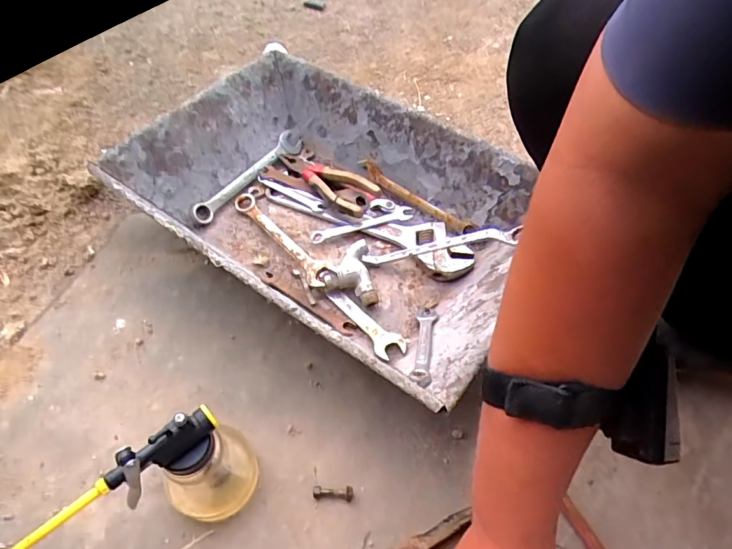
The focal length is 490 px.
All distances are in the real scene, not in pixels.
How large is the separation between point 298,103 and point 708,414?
2.092 feet

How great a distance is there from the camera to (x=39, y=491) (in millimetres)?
452

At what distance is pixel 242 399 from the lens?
51.0 cm

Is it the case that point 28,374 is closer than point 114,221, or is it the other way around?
point 28,374

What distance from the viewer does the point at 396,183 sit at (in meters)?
0.67

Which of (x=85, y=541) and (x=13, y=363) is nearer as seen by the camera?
(x=85, y=541)

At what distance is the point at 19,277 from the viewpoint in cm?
59.1

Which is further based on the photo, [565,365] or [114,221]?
[114,221]

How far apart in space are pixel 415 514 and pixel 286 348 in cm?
21.2

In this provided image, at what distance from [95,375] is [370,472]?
0.31 metres

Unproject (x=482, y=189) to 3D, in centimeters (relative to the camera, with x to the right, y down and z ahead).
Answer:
(14.3, -10.4, 59.8)

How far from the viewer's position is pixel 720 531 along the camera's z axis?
1.490 ft

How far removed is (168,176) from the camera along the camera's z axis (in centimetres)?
61.2

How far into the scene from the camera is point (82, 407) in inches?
19.60

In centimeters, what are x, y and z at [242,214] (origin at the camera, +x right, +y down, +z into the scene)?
(-16.4, -8.0, 64.8)

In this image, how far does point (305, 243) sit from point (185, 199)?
0.548 ft

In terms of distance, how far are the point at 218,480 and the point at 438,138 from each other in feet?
1.46

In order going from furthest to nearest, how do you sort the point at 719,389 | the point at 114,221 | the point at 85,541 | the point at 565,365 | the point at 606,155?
the point at 114,221
the point at 719,389
the point at 85,541
the point at 565,365
the point at 606,155

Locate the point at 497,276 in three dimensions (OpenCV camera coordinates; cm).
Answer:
(14.2, 0.2, 52.8)

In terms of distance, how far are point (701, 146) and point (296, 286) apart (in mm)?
451

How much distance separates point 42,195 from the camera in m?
0.67

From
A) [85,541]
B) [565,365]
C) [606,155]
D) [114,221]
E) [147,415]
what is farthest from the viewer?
[114,221]

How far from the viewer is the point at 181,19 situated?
3.324 ft
